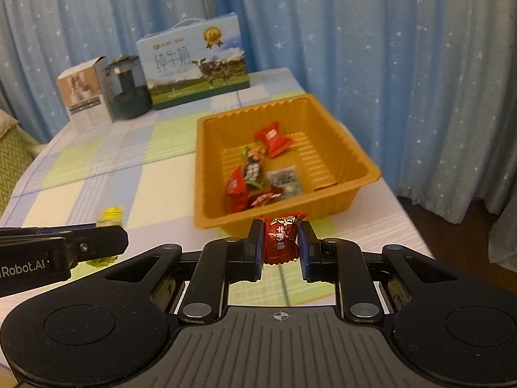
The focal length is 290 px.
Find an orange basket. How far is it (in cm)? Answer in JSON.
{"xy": [333, 166], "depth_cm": 42.1}
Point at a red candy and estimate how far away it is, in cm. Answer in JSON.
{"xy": [235, 187], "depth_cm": 35.2}
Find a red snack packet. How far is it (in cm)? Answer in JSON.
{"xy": [276, 142], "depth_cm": 48.5}
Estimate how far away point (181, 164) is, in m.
0.51
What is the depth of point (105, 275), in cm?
6.5
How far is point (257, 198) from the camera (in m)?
0.36
